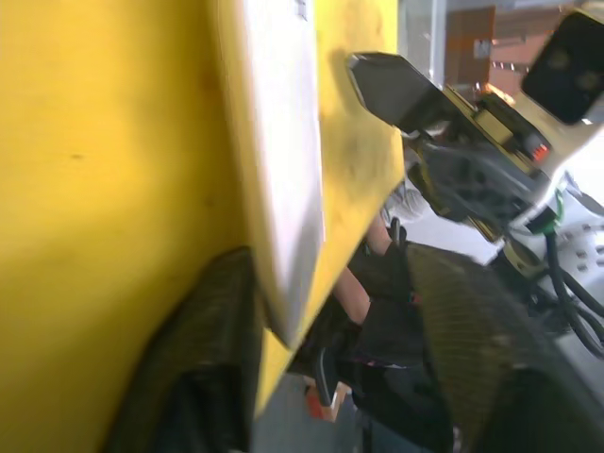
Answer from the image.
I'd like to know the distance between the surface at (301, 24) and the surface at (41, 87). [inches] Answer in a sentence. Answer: distance from the surface at (301, 24) to the surface at (41, 87) is roughly 2.8 inches
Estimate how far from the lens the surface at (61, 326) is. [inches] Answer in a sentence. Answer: The distance between the lens and the surface at (61, 326) is 2.4 inches.
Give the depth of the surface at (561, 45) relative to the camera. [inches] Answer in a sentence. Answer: Judging by eye, the surface at (561, 45) is 6.9 inches from the camera.
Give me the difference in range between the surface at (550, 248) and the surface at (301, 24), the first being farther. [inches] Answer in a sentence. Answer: The depth of the surface at (550, 248) minus the depth of the surface at (301, 24) comes out to 5.9 inches.
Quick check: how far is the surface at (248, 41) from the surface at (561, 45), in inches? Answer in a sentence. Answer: The distance separating the surface at (248, 41) and the surface at (561, 45) is roughly 7.1 inches.
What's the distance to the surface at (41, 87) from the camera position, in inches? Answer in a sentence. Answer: The estimated depth of the surface at (41, 87) from the camera is 2.2 inches.
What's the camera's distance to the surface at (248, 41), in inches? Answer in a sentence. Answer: The surface at (248, 41) appears at a camera distance of 2.6 inches.
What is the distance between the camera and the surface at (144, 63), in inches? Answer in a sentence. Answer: The image puts the surface at (144, 63) at a depth of 2.8 inches.
